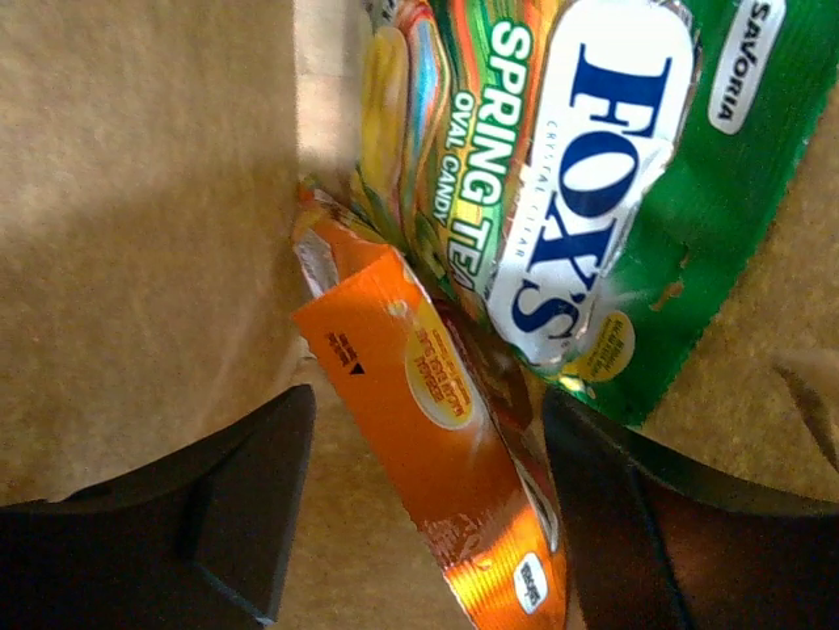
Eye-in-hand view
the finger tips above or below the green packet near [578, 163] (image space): Below.
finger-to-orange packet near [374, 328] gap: 29 millimeters.
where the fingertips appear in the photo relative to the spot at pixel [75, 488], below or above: Above.
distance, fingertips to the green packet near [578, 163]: 72 millimeters.
